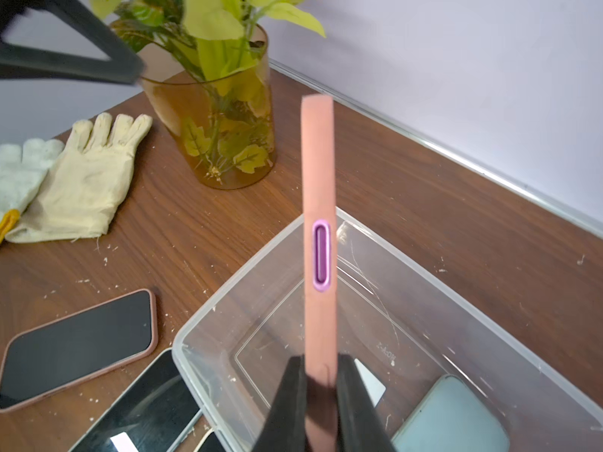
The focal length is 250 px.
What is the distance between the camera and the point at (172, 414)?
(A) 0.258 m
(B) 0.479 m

A

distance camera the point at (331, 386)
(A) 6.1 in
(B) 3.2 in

B

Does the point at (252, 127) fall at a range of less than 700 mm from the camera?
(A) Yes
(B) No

A

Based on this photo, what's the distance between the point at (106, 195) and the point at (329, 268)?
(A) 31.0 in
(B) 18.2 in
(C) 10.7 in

B

